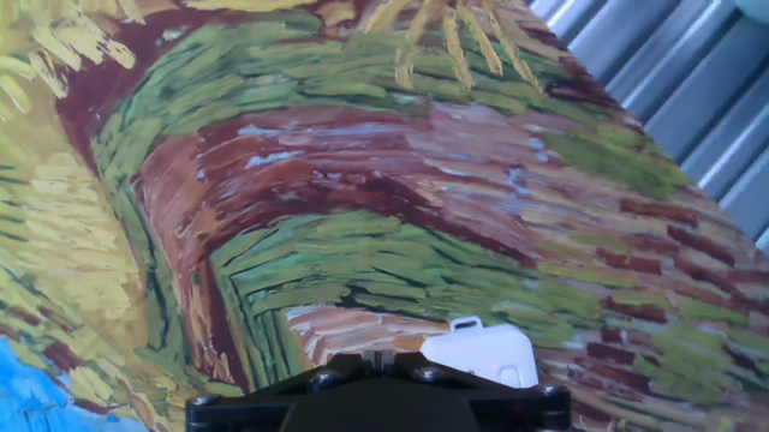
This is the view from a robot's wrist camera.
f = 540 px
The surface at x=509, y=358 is 2.8 cm above the table.
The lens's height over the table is 38.8 cm.
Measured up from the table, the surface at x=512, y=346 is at 2.8 cm.
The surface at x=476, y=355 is 2.8 cm above the table.
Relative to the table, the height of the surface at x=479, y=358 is 2.8 cm.
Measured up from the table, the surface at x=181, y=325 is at 0.0 cm.
